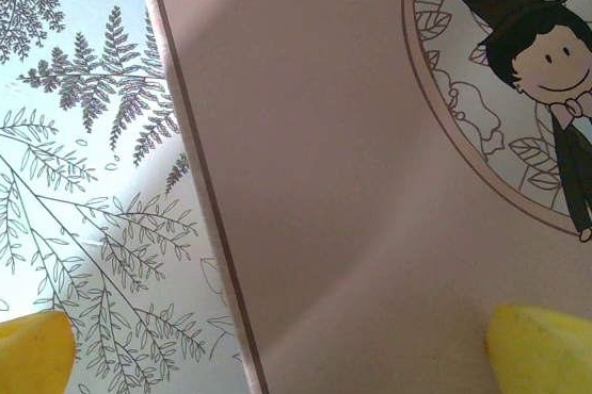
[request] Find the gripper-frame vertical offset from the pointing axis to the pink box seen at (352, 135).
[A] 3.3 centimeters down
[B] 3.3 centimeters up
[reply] B
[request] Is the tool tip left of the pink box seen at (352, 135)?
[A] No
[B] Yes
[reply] B
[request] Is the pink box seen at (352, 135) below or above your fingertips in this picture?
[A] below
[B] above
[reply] B
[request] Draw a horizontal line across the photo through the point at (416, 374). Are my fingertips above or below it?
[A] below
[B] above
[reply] B
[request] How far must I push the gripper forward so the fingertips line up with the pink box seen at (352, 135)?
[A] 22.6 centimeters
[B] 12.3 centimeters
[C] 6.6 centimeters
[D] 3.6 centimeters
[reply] D
